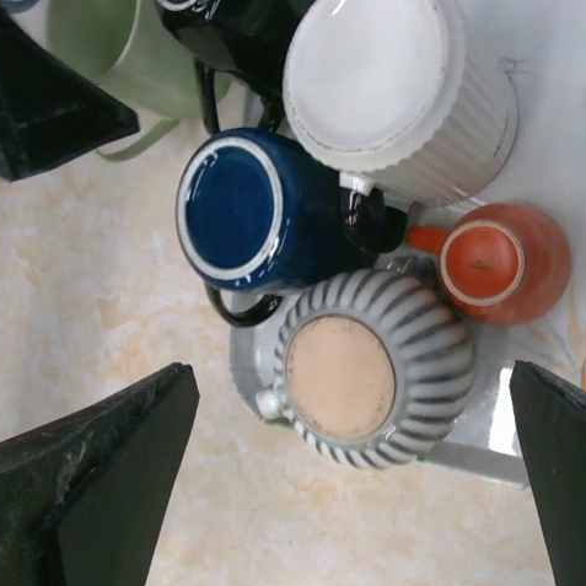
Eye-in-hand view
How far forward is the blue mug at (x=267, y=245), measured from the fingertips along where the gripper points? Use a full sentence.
The approach depth from the fingertips to the blue mug at (x=267, y=245) is about 10.1 cm.
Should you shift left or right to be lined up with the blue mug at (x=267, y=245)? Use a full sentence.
In the photo, the blue mug at (x=267, y=245) is found to the left of the gripper.
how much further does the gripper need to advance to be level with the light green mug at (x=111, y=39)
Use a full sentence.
Along where the gripper points, the separation between its tips and the light green mug at (x=111, y=39) is 28.7 cm.
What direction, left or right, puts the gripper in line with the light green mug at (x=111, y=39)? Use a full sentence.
In the photo, the light green mug at (x=111, y=39) is found to the left of the gripper.
